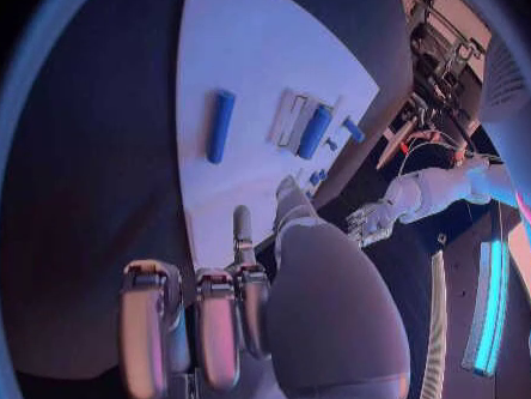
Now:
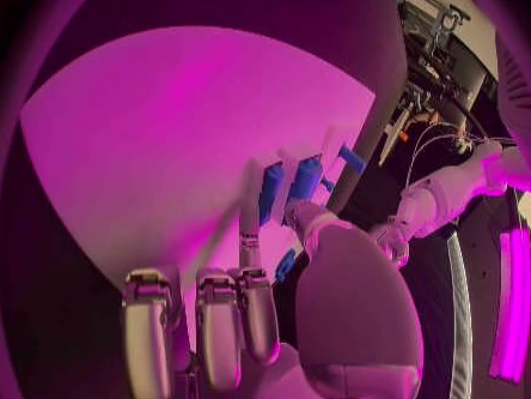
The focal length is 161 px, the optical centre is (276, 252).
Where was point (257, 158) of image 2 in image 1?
[290, 86]
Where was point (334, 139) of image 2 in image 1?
[342, 107]
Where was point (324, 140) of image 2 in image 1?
[334, 105]
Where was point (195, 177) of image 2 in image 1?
[255, 77]
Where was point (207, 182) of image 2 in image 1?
[260, 85]
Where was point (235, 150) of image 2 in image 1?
[280, 74]
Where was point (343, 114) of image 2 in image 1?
[351, 91]
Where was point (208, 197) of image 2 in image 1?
[257, 97]
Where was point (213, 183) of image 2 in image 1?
[262, 89]
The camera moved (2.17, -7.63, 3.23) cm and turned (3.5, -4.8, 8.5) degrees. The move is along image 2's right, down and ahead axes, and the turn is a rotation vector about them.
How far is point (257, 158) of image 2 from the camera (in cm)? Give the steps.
In image 1: (290, 86)
Lens distortion: too large to triangulate
Depth by eye ≈ 11.4 cm
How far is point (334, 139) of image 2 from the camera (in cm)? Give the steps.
In image 1: (342, 107)
Lens distortion: too large to triangulate
Depth by eye ≈ 18.4 cm
